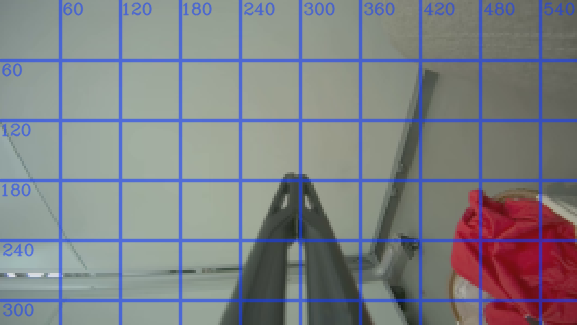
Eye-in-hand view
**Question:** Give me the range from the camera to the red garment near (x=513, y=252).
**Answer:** 30.5cm

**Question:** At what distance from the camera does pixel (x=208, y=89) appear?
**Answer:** 59.4cm

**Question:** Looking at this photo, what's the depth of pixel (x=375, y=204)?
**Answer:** 83.2cm

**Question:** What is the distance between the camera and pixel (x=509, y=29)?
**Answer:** 14.6cm

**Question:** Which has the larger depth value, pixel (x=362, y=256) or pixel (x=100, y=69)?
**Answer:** pixel (x=362, y=256)

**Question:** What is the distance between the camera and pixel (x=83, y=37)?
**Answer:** 50.3cm

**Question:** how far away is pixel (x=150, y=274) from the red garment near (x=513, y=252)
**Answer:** 105.8cm

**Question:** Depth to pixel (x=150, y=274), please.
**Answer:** 84.0cm

